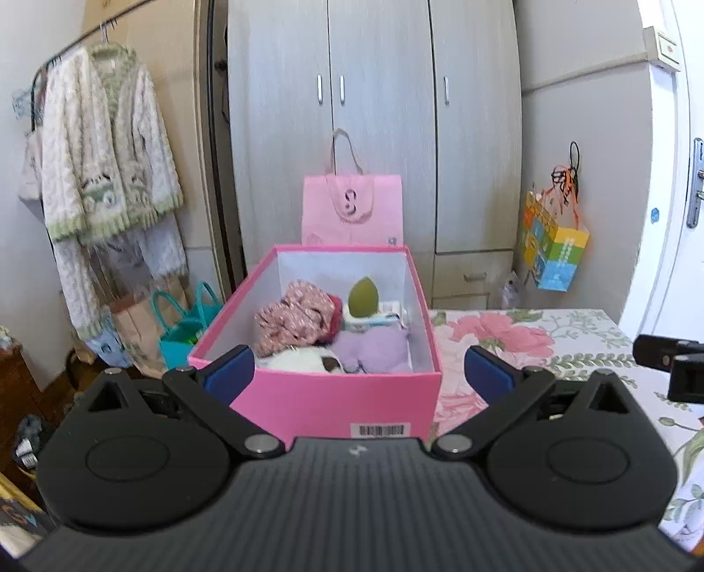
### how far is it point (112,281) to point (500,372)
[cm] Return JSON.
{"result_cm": 171}

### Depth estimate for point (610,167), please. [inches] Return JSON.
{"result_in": 24}

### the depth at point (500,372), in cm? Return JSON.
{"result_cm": 10}

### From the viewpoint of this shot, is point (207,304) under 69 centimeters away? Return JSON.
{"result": false}

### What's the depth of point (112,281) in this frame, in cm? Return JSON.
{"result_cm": 128}

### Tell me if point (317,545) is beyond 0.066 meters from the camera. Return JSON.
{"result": false}

